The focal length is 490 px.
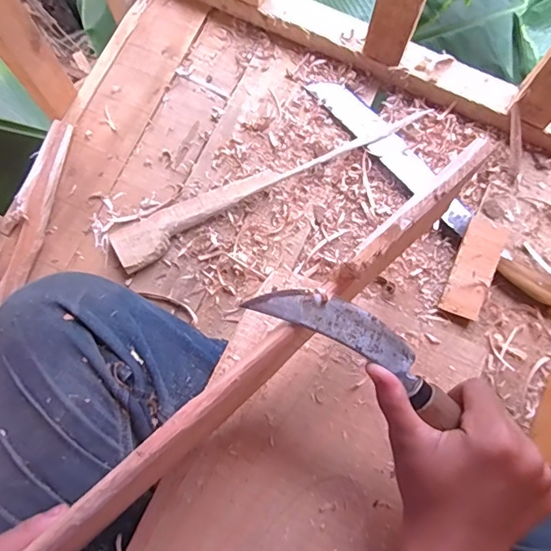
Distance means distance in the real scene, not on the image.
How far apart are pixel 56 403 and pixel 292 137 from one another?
0.45 m

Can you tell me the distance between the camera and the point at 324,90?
665mm

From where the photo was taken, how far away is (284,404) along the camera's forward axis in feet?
1.28

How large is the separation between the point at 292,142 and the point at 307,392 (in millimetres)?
374

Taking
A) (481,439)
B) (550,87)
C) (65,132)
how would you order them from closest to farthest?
(481,439) → (550,87) → (65,132)

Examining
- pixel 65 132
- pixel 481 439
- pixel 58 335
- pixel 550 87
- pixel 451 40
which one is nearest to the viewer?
pixel 481 439

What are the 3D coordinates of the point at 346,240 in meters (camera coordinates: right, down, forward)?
(0.092, -0.045, 0.624)

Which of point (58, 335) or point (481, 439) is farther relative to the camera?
point (58, 335)

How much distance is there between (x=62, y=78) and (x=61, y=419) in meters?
0.46

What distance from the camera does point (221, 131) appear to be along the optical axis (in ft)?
2.16

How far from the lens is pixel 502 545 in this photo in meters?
0.28

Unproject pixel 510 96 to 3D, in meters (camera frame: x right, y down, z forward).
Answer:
(0.302, -0.230, 0.626)

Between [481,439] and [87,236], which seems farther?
[87,236]

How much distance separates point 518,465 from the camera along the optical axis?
0.26 metres

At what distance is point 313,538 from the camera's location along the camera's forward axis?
0.35m

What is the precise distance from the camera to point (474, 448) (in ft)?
0.89

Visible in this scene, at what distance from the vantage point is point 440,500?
27.8 centimetres

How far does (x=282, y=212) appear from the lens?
63.0 centimetres

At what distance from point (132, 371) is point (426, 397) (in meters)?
0.21

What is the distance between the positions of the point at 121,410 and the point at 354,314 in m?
0.20

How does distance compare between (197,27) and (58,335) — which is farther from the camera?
(197,27)

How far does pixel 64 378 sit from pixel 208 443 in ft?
0.39

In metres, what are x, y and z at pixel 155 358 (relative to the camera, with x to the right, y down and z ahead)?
(-0.097, 0.067, 0.393)
